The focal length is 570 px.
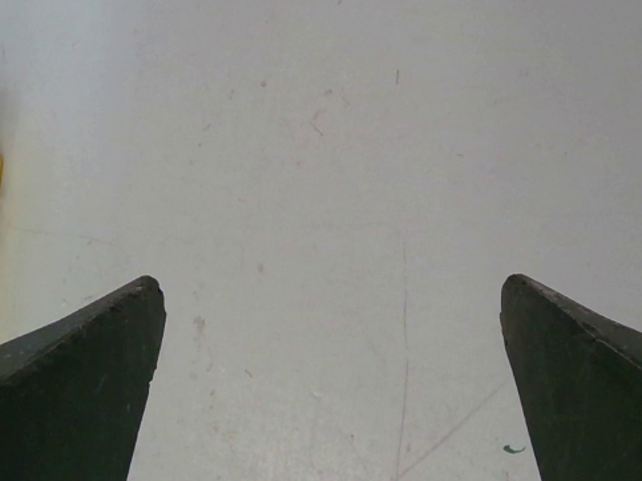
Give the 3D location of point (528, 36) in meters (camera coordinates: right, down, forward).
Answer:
(0.124, -0.122, 0.333)

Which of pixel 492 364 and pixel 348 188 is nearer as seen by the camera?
pixel 492 364

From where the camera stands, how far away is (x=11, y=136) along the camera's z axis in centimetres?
55.4

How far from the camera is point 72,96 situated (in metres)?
0.515

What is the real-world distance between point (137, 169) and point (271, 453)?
9.84 inches

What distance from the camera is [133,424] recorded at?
0.430 ft

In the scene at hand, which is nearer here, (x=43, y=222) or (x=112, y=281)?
(x=112, y=281)

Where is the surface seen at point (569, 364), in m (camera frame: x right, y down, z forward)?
(0.046, 0.023, 0.105)

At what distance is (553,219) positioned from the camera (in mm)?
327

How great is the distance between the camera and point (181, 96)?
0.456m

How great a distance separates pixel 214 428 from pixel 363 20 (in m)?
0.316

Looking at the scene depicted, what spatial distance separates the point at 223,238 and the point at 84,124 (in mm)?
186

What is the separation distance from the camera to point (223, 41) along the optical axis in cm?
43.7

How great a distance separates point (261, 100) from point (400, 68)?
10.9cm

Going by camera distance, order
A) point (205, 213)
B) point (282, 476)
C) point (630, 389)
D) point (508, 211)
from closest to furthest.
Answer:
point (630, 389)
point (508, 211)
point (282, 476)
point (205, 213)

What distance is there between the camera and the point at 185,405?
17.76 inches

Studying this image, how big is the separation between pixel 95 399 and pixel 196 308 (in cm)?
34.3

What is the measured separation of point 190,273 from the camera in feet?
1.475

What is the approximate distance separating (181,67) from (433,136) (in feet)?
0.722

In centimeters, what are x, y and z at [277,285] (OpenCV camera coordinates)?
(-3.1, 3.1, 41.3)

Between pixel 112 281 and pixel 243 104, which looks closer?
pixel 243 104

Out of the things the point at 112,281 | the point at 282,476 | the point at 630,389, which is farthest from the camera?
the point at 112,281

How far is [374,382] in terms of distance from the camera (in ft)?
1.242
